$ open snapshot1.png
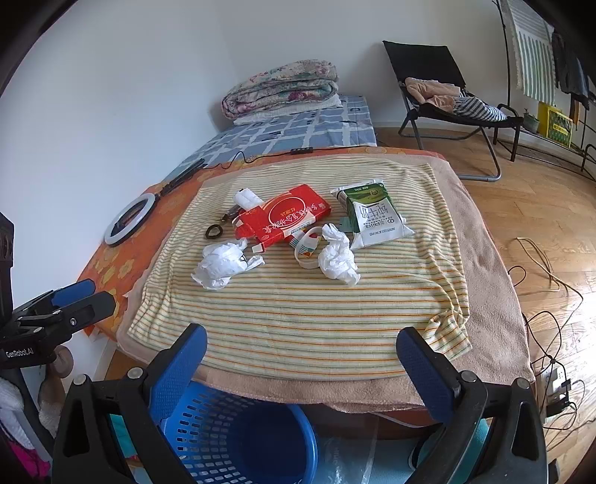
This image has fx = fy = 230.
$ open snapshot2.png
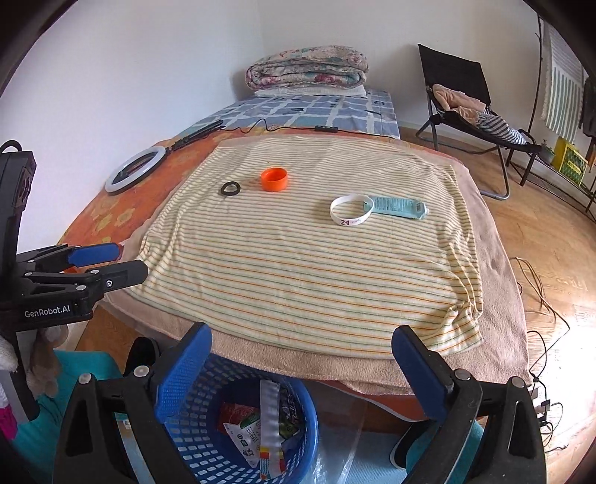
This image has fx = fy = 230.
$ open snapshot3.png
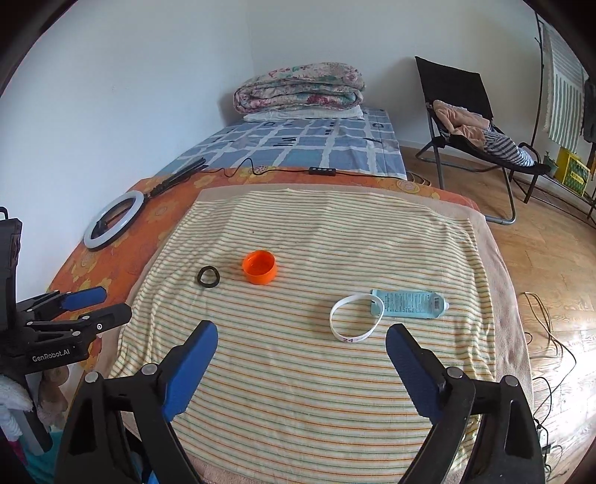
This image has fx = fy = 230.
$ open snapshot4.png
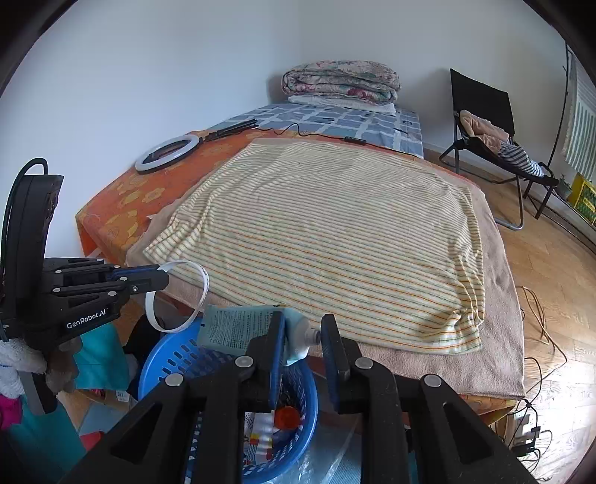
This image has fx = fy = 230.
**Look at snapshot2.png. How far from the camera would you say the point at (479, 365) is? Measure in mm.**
181 mm.

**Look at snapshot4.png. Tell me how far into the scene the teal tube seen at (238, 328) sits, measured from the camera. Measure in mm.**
139 mm.

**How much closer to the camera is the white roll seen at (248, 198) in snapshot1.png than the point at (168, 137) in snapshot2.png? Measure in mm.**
436 mm.

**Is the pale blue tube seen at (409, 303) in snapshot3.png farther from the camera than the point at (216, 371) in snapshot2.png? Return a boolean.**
False

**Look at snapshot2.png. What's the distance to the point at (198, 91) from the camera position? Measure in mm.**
888 mm.

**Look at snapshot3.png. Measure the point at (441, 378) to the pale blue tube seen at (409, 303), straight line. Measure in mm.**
218 mm.

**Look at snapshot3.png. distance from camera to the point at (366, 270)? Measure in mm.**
311 mm.

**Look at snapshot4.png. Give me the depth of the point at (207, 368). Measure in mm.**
376 mm.

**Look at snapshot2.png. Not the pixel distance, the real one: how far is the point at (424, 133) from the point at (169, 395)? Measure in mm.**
1891 mm.

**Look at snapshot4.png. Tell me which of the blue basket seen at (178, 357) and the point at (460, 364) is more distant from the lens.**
The blue basket seen at (178, 357).

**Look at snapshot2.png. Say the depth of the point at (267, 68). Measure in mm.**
998 mm.

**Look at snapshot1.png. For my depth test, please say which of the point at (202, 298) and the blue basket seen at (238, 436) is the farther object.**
The blue basket seen at (238, 436).

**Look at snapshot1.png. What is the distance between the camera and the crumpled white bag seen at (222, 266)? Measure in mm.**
284 mm.

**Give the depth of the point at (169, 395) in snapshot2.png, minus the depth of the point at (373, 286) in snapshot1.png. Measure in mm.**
-214 mm.

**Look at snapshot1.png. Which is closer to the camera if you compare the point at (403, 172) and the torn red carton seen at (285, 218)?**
The torn red carton seen at (285, 218).

